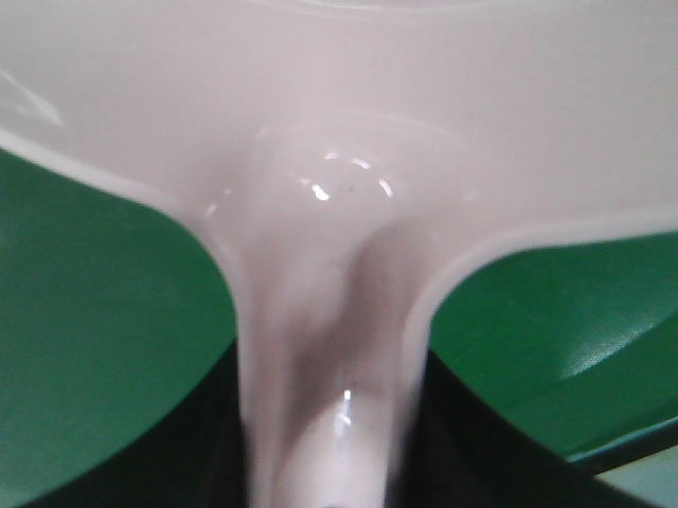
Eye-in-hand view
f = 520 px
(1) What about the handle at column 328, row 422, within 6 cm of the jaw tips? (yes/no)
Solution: yes
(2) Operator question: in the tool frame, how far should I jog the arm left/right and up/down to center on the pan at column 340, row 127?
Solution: 0.4 cm right, then 5.1 cm up
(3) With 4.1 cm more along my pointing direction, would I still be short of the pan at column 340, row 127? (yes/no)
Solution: no
